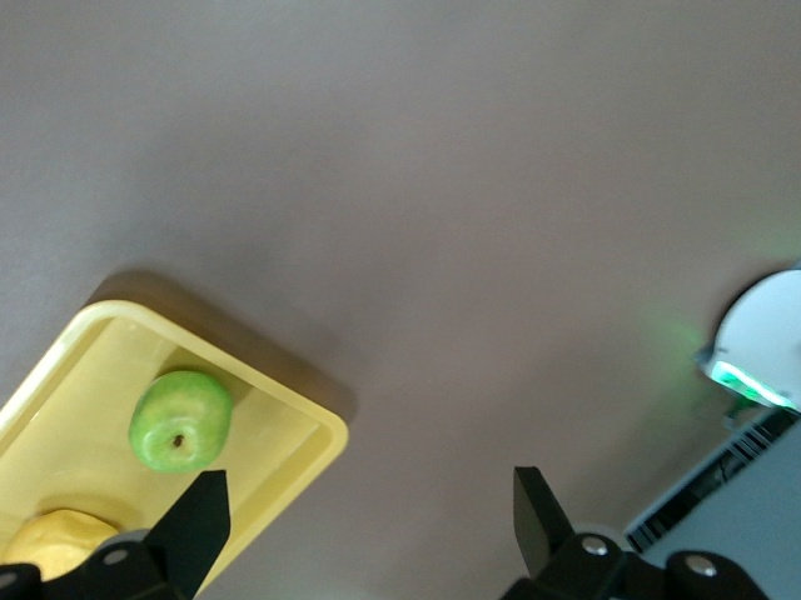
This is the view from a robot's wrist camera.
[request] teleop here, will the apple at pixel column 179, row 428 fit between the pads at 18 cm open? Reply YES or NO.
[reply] YES
